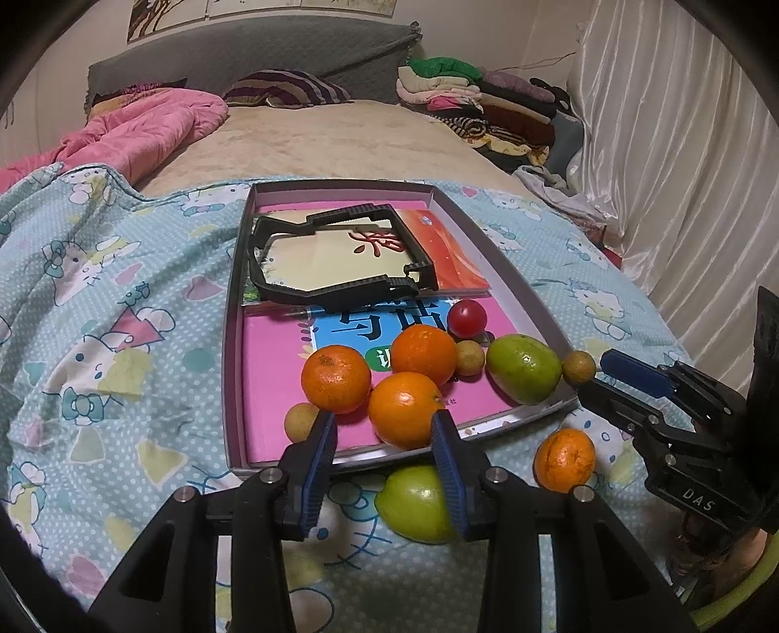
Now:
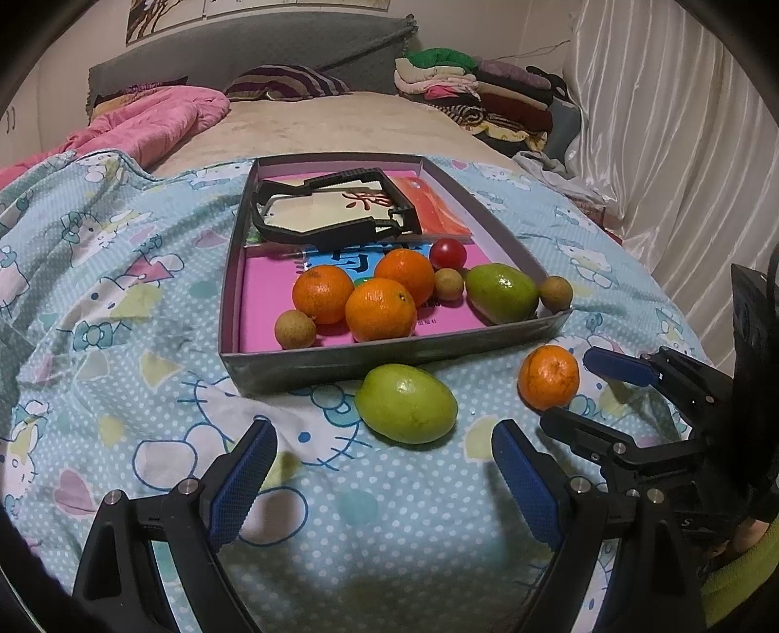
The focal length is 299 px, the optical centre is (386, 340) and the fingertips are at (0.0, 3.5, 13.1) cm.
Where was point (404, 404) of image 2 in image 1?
[429, 517]
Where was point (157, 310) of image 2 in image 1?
[148, 386]
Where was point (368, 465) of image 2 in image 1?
[390, 564]
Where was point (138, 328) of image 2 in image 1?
[130, 405]
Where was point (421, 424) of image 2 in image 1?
[444, 532]
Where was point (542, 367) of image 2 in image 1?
[561, 457]
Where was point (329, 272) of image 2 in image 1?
[343, 357]
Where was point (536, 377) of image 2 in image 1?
[555, 466]
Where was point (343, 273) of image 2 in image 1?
[358, 356]
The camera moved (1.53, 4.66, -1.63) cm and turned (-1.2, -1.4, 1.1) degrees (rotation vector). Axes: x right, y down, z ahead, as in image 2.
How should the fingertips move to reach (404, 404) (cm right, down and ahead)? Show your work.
In image 1: (429, 517)
Lens distortion: too large to triangulate
Depth by eye ≈ 13.4 cm
Right of the camera = (x - centre x) × depth / focal length = (404 - 386) × 13.4 / 299 = 0.8 cm
Down from the camera = (y - centre y) × depth / focal length = (404 - 340) × 13.4 / 299 = 2.9 cm
From the fingertips = (right, down, depth) - fingertips = (0.8, 2.9, 13.4) - (0.0, 3.5, 13.1) = (0.8, -0.6, 0.3) cm
Would closing now pinch that exact spot? yes
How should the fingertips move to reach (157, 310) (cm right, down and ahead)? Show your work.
In image 1: (148, 386)
Lens distortion: too large to triangulate
Depth by eye ≈ 15.6 cm
Right of the camera ≈ -15.4 cm
Down from the camera ≈ -2.0 cm
From the fingertips = (right, down, depth) - fingertips = (-15.4, -2.0, 15.6) - (0.0, 3.5, 13.1) = (-15.4, -5.5, 2.5) cm
Would closing now pinch that exact spot? no
